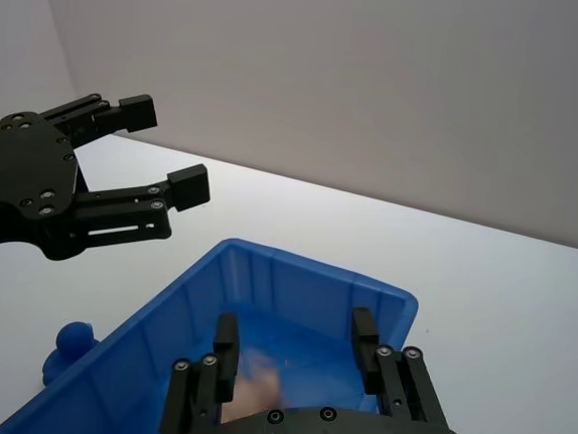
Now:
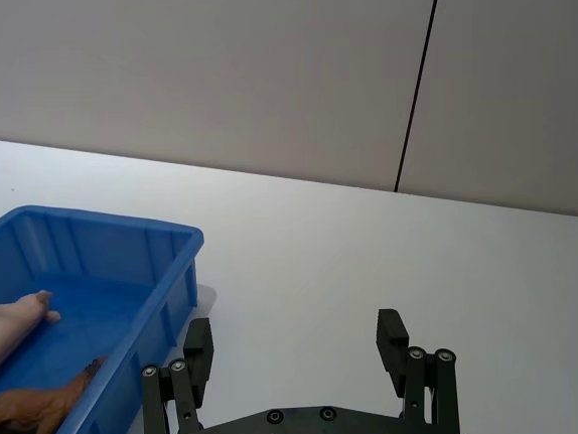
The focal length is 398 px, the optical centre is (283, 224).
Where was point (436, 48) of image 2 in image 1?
out of view
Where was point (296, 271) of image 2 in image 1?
[507, 352]
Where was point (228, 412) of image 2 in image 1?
out of view
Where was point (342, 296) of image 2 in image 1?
[576, 403]
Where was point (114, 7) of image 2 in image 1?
[320, 34]
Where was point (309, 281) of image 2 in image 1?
[526, 370]
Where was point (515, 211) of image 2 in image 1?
out of view
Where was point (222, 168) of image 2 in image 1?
[402, 204]
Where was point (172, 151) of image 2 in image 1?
[351, 180]
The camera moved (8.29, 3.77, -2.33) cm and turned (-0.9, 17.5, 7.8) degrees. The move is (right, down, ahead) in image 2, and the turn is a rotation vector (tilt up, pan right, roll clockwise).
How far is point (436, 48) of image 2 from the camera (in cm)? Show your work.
Same point in image 1: out of view, so can't triangulate
Depth ≈ 46.6 cm
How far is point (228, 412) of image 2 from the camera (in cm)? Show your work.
Same point in image 1: out of view, so can't triangulate
Depth ≈ 28.1 cm
